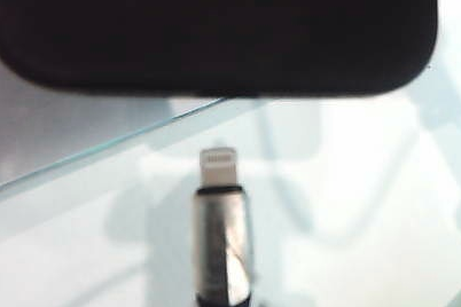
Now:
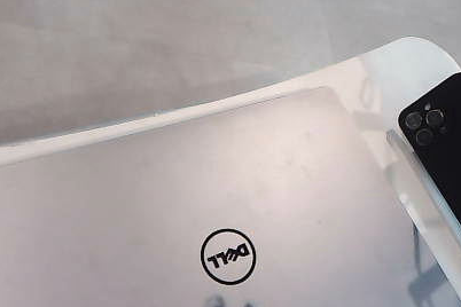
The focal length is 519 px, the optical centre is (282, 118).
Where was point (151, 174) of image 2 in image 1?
out of view
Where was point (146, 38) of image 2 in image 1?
out of view
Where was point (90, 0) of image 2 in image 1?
out of view
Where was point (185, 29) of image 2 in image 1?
out of view
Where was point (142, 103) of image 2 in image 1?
out of view
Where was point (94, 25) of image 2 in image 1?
out of view
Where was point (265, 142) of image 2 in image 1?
out of view
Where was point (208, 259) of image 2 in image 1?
out of view
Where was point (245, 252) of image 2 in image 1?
out of view
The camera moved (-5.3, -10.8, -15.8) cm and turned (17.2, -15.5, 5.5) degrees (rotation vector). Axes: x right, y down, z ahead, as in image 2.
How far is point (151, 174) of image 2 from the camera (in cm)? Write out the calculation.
In image 1: out of view, so can't triangulate
Estimated depth ~ 38.3 cm
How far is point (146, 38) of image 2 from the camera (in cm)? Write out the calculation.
In image 1: out of view, so can't triangulate
Estimated depth ~ 135.7 cm
